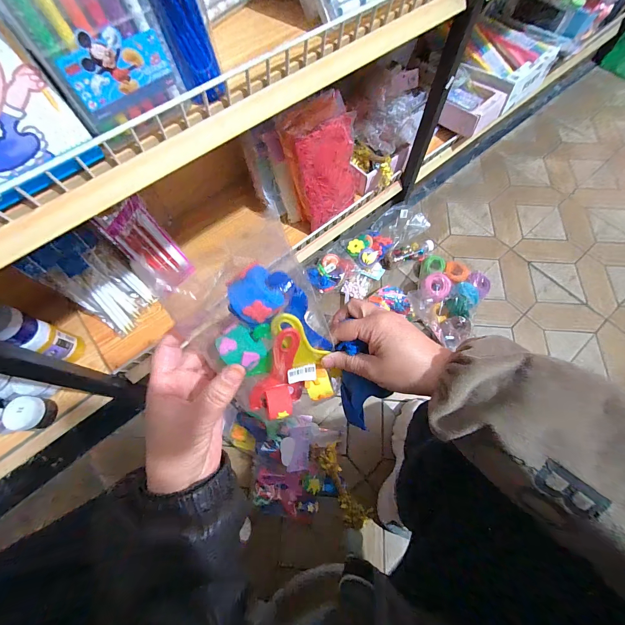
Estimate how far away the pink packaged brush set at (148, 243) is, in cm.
67.0
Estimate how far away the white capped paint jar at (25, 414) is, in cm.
58.4
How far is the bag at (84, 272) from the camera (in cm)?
64.0
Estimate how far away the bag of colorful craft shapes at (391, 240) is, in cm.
87.0
